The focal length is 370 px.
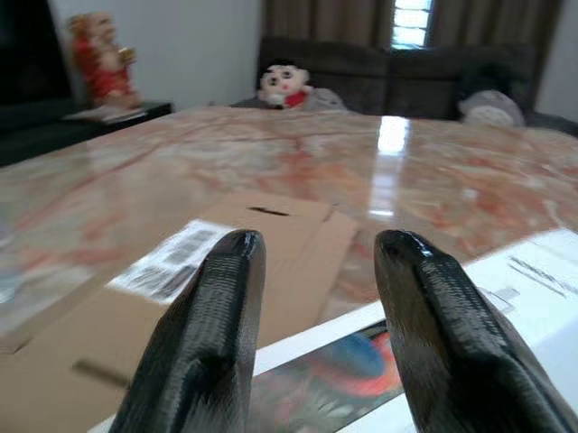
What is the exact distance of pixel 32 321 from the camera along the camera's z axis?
21.9 cm

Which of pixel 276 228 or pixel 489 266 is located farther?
pixel 276 228

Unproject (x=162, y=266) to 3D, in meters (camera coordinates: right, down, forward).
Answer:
(-0.090, 0.035, 0.251)

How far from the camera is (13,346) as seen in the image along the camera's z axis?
0.638 ft

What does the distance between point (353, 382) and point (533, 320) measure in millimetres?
102

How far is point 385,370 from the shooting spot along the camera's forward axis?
154mm

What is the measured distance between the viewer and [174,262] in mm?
255

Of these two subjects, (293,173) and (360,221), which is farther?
(293,173)

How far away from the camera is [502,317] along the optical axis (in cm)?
6.4

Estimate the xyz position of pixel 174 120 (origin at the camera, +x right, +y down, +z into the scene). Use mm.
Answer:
(-252, -202, 772)

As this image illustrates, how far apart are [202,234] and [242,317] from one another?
237 mm

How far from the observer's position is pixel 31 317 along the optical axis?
223 millimetres

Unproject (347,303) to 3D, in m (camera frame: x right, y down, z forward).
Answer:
(0.035, 0.058, 0.238)

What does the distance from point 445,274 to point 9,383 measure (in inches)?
7.73

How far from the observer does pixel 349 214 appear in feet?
1.194

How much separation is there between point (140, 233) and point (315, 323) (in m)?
0.189

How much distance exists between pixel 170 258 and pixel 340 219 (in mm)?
149

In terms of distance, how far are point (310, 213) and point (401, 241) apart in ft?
0.794

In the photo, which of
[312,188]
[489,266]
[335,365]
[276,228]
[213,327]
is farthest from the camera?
[312,188]

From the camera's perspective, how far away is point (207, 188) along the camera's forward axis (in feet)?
1.384

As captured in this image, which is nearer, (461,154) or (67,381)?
(67,381)

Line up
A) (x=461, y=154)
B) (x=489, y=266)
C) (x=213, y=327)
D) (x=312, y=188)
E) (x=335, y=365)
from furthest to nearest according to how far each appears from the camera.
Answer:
(x=461, y=154), (x=312, y=188), (x=489, y=266), (x=335, y=365), (x=213, y=327)

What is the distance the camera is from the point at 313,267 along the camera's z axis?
0.260 m
